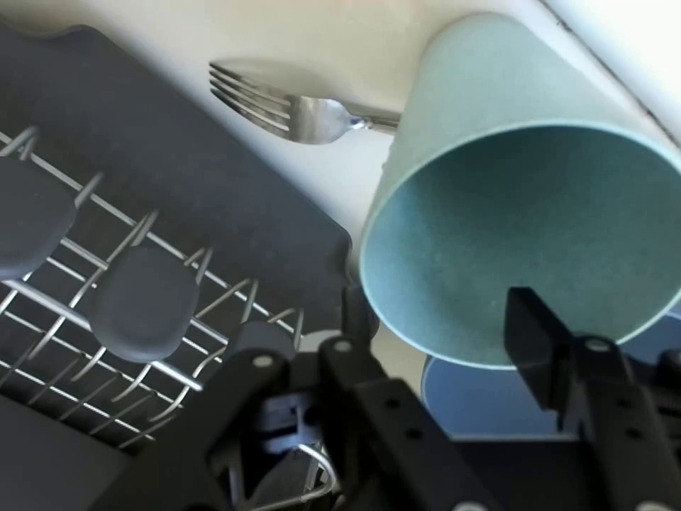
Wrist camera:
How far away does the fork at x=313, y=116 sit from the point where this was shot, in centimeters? 25.8 centimeters
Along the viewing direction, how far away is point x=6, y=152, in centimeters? 21.7 centimeters
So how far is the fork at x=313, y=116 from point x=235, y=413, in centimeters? 18.7 centimeters
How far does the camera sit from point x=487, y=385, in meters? 0.341 meters
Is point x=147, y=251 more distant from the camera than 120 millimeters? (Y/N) Y
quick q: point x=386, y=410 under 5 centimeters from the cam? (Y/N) N
